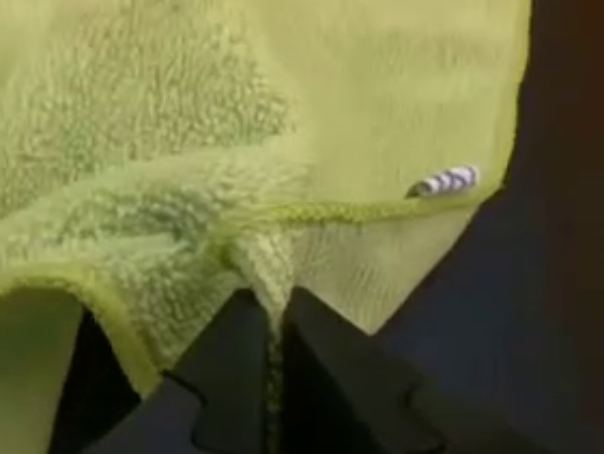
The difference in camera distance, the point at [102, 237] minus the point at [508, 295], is -54 millimetres.
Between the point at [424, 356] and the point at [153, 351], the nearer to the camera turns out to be the point at [153, 351].
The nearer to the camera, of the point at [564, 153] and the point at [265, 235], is the point at [265, 235].
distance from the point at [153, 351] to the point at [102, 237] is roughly 26 millimetres
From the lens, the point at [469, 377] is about 168 millimetres away.
